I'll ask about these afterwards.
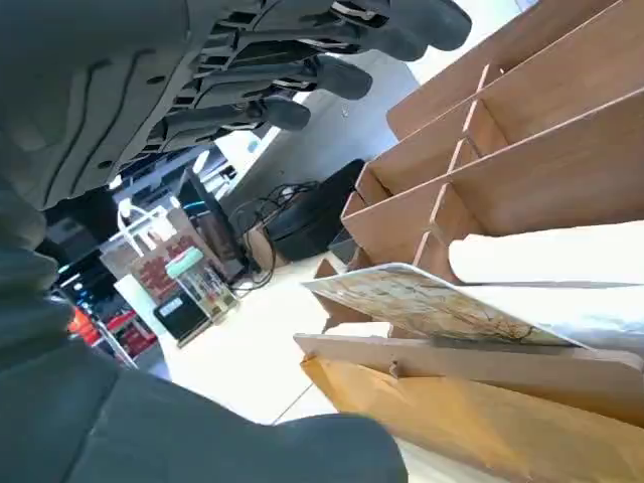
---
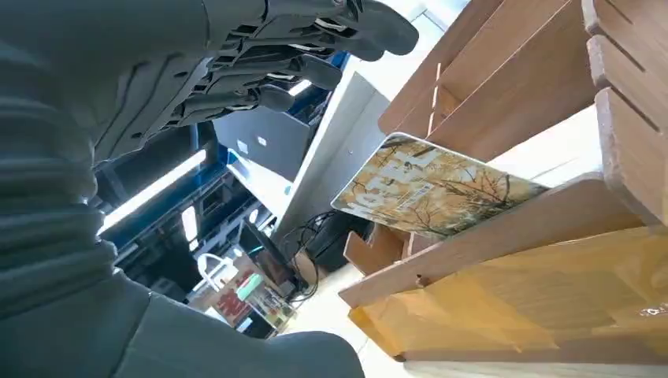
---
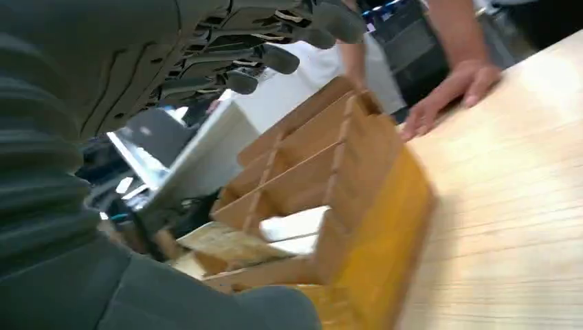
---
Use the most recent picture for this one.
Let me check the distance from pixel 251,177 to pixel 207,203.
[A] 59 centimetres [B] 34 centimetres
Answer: [A]
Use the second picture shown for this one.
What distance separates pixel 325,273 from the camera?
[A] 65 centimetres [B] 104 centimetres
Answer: [B]
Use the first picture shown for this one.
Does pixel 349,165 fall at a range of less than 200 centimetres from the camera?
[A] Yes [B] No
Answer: [A]
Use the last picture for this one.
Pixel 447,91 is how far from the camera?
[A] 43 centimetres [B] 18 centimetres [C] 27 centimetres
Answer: [A]
